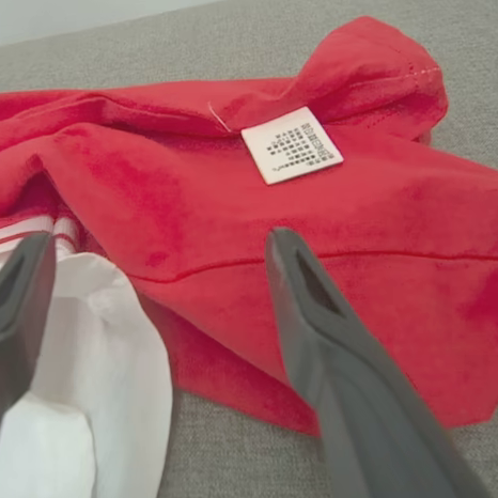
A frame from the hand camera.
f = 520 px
1. What width must the gripper clear to close on the label?
Options: 0.052 m | 0.027 m
0.027 m
2. Depth of the label from the viewer?
Options: 0.323 m | 0.184 m
0.184 m
